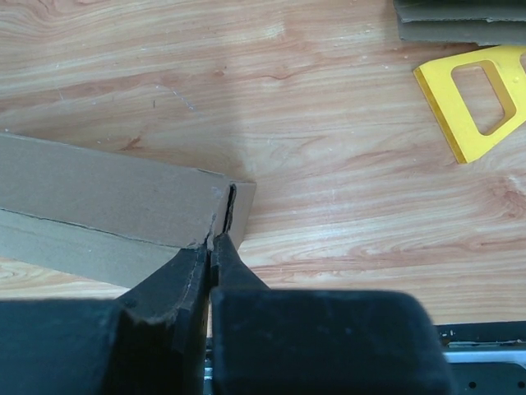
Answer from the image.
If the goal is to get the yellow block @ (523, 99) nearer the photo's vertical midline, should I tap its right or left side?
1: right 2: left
1
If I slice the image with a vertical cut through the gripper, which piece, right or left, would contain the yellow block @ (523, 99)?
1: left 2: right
2
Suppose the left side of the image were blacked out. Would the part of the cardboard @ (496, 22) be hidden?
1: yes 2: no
2
